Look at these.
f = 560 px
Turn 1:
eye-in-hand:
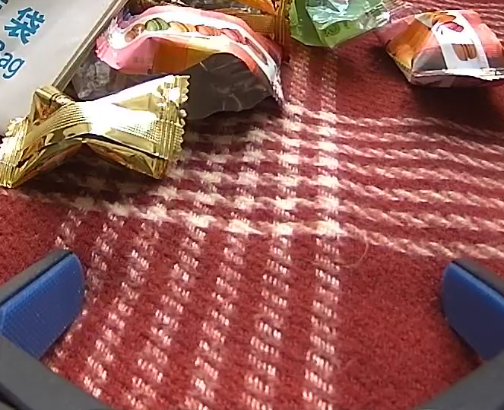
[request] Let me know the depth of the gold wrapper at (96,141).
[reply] 17.2 cm
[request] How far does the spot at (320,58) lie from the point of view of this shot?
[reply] 25.8 cm
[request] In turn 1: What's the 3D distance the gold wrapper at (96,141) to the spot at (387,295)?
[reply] 9.8 cm
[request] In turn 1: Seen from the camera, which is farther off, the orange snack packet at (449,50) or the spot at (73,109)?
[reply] the orange snack packet at (449,50)
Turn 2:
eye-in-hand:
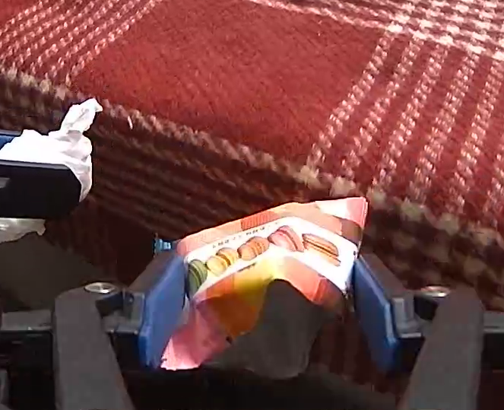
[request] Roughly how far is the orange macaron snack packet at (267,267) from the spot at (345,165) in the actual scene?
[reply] 7.3 cm
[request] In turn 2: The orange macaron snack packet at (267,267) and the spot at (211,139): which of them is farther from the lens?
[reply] the spot at (211,139)
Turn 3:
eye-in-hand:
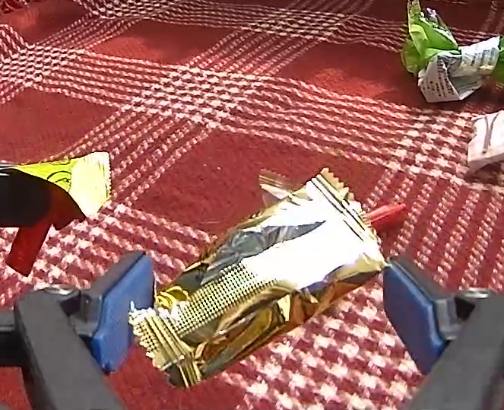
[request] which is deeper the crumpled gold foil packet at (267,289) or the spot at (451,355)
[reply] the crumpled gold foil packet at (267,289)
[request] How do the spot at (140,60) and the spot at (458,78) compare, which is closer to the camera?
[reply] the spot at (458,78)
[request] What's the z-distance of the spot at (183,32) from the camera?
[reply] 51.5 cm
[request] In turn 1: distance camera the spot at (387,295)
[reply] 14.7 cm
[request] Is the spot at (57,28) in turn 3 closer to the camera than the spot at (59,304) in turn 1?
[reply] no
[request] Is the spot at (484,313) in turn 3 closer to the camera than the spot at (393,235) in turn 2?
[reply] yes
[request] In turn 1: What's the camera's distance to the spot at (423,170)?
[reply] 19.0 cm
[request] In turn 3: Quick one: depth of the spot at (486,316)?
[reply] 8.7 cm
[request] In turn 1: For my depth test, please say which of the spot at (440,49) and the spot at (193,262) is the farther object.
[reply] the spot at (440,49)
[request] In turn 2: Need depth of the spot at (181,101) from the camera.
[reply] 22.7 cm
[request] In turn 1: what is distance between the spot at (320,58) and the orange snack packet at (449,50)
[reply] 6.6 cm
